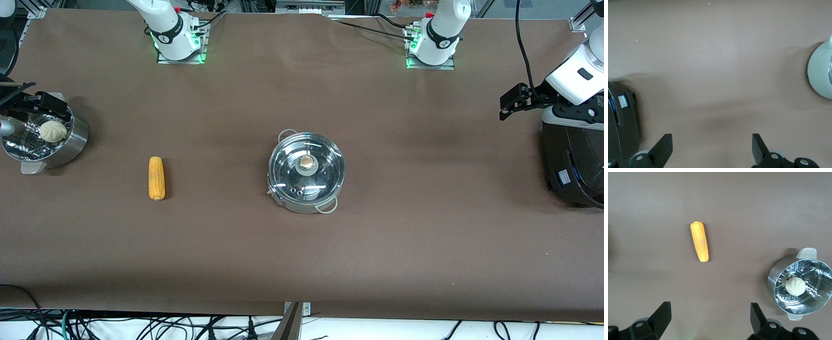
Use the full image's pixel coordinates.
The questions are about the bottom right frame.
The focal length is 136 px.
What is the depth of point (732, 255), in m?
0.56
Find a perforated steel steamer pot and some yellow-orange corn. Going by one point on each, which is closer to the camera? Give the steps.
Perforated steel steamer pot: at (789, 301), depth ≈ 61.4 cm
Yellow-orange corn: at (700, 241), depth ≈ 50.3 cm
Depths: 50.3 < 61.4
Closer to the camera: yellow-orange corn
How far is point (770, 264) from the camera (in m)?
0.57
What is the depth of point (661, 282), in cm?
58.4
